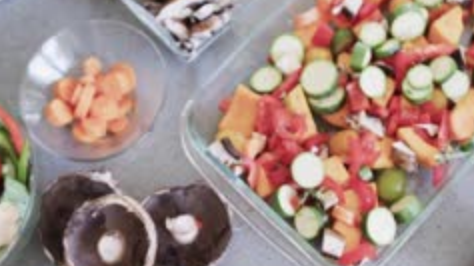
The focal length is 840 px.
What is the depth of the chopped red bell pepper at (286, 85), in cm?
124.6
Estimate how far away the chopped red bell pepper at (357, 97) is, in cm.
121.0
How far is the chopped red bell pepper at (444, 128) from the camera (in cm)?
120.2
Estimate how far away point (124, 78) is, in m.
1.251
